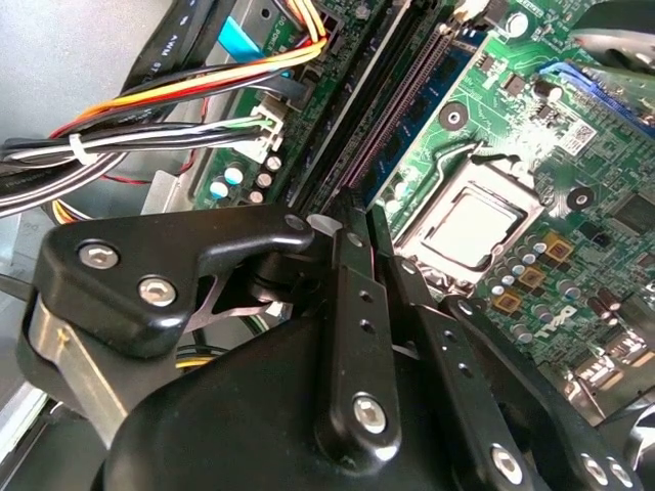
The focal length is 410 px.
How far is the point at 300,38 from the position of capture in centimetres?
14.6

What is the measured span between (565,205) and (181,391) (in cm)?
18.6

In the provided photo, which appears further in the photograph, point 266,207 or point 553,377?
point 553,377

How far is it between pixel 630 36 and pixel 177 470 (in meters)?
0.14

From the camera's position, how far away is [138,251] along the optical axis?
8.0cm

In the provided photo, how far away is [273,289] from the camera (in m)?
0.12

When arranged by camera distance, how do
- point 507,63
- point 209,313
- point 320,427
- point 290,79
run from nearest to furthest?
point 320,427, point 209,313, point 290,79, point 507,63

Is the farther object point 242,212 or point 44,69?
point 44,69

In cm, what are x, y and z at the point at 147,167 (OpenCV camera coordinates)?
(-8.5, -3.6, 19.3)

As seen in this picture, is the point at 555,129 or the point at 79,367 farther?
the point at 555,129

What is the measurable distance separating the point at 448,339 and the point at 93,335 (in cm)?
7.5

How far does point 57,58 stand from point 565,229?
0.793ft

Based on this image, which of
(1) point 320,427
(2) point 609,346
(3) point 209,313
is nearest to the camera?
(1) point 320,427

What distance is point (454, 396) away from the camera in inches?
3.07

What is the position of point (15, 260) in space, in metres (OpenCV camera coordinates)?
(-0.117, 0.007, 0.151)

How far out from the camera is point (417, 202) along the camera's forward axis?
185 mm

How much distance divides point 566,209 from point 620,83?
7.3 cm

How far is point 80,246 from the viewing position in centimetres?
7.5

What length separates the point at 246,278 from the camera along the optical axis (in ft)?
0.37

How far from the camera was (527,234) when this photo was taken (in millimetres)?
192

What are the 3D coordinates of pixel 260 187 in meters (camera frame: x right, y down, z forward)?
(-0.028, -0.024, 0.175)

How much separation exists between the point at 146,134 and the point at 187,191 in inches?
3.00

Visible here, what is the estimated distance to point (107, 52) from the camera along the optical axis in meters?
0.17
